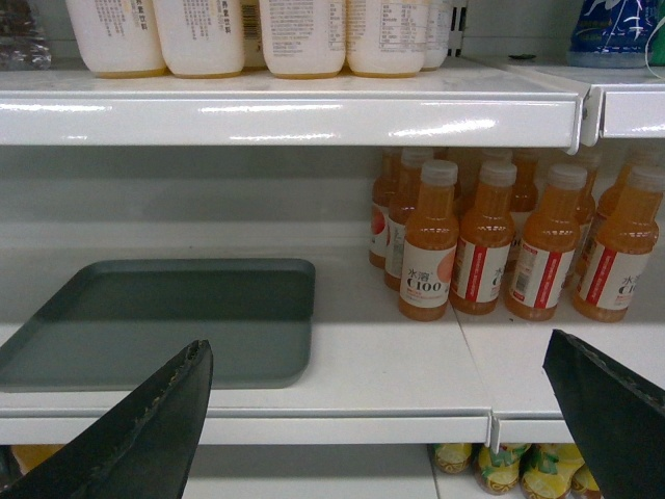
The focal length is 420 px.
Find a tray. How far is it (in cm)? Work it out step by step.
Pixel: (229, 324)
Endpoints: (23, 326), (310, 322)
Size in pixels = √((310 − 23)² + (326 − 322)²) = 287 px
Actual size ≈ 34.2 cm
Depth = focal length × actual size ÷ size in pixels = 420 × 34.2 ÷ 287 = 50.0 cm
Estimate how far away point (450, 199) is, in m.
0.462
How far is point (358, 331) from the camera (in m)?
0.508
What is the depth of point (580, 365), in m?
0.088
